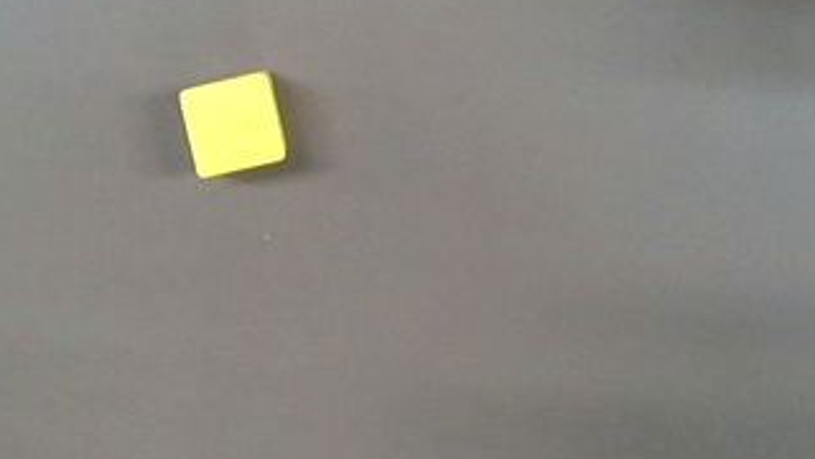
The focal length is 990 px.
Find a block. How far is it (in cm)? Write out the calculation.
Position in the image: (235, 126)
Edges: (184, 137), (284, 115)
Size in pixels = sqrt((284 - 184)^2 + (137 - 115)^2) = 102 px
Real size ≈ 5.5 cm
Depth = focal length * real size / size in pixels = 990 * 5.5 / 102 = 53.4 cm
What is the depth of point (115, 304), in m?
0.606
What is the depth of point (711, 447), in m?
0.598
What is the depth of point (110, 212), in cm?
59.8
